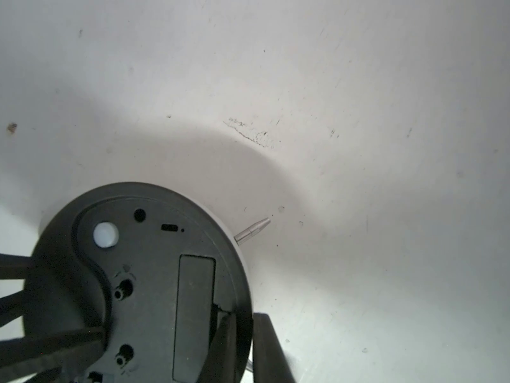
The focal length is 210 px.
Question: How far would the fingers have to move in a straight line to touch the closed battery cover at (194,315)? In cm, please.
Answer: That's about 1.4 cm.

